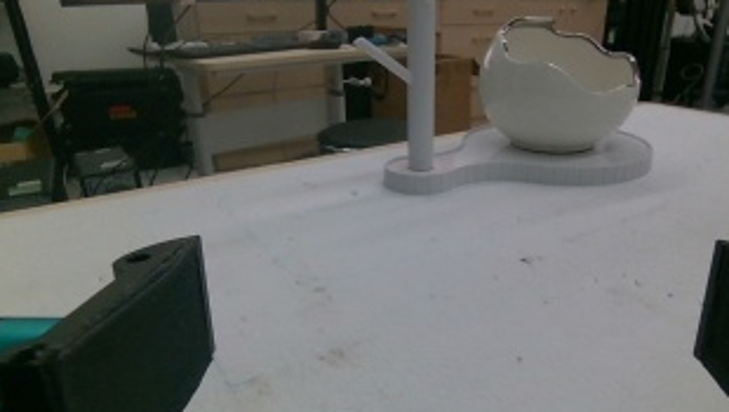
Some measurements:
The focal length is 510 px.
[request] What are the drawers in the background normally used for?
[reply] Storing things
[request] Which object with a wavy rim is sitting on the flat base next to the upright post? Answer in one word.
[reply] Bowl
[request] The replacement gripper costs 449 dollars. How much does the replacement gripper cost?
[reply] 449 dollars
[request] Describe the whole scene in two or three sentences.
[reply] A white tabletop with a few dark marks holds a pale stand with an upright post and a rounded white vessel with a wavy, shiny rim. Dark gripper fingers show at the left and right edges. Behind the table is a cluttered room with a desk, wooden drawers, a cardboard box and various dark equipment.
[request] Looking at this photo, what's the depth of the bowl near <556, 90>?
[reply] 39.1 cm, roughly.
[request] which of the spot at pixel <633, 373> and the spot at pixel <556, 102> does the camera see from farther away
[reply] Looks like the spot at pixel <556, 102>.
